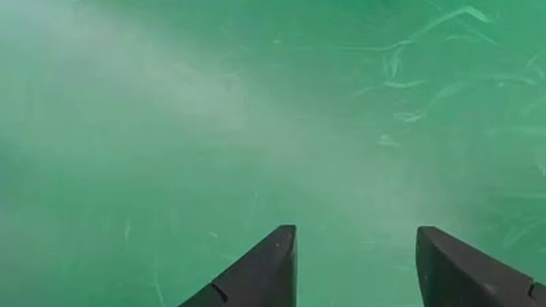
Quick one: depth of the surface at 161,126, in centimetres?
34.0 cm.
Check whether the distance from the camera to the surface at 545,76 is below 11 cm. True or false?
False.
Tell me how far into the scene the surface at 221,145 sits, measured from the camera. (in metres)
0.307 m.
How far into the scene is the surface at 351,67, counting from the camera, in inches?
10.2 in.
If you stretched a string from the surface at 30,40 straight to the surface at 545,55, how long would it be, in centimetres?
43.1 cm.
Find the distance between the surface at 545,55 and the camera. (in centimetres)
20.2 cm.
